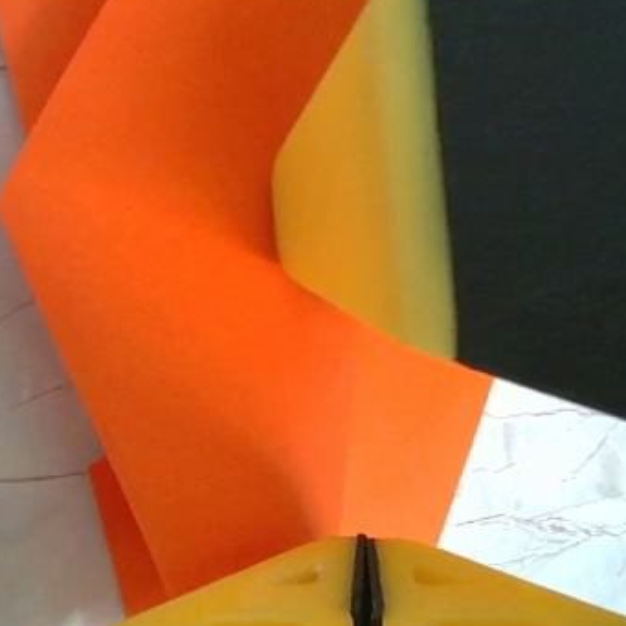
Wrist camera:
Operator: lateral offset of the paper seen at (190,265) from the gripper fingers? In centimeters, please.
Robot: 2.4 left
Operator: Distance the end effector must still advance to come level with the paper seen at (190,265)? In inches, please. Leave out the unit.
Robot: 0.8
